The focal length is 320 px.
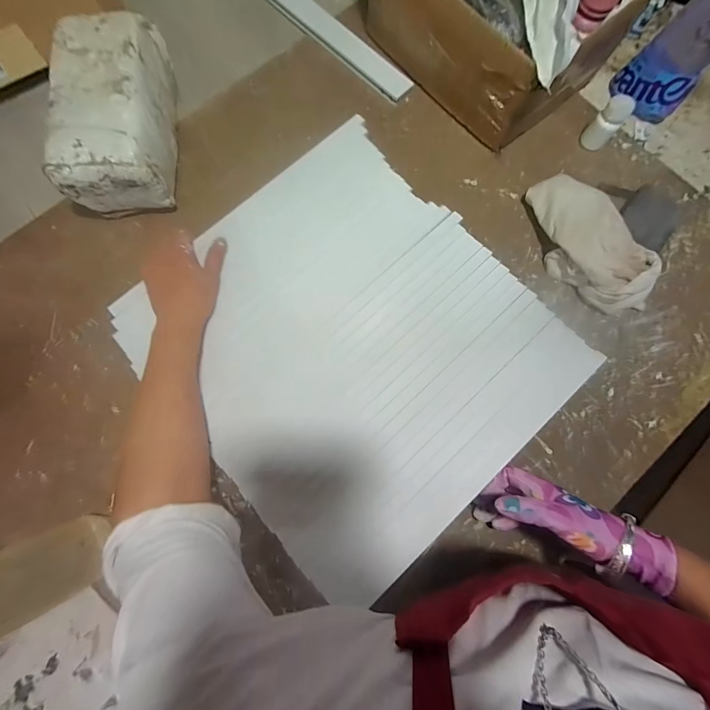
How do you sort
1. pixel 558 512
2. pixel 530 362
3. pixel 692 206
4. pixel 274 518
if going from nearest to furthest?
pixel 558 512 < pixel 274 518 < pixel 530 362 < pixel 692 206

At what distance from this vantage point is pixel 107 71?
0.390 m

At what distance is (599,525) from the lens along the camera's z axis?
299mm

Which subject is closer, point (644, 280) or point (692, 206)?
point (644, 280)

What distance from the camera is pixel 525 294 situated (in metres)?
0.422

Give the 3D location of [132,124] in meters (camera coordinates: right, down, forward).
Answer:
(-0.263, -0.273, 0.384)

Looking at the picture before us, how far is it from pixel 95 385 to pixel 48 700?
1.191ft

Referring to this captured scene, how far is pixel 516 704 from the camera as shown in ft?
0.616

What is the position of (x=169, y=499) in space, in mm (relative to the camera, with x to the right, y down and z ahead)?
(-165, 128, 289)

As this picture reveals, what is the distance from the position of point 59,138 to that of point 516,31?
0.571 m

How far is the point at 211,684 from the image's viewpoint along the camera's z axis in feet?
0.573

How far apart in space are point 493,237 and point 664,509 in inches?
61.24

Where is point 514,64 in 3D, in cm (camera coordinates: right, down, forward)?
(19.8, -35.9, 40.2)

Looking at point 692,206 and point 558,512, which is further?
point 692,206

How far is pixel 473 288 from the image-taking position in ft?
1.391

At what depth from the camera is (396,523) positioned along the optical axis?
0.366m

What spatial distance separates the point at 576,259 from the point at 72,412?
2.289 feet

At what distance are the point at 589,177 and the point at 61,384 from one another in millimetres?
824

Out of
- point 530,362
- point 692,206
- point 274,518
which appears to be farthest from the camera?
point 692,206

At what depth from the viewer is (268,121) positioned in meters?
0.511

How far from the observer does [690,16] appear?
1.457 ft

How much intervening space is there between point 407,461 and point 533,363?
0.651ft

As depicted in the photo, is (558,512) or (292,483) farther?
(292,483)
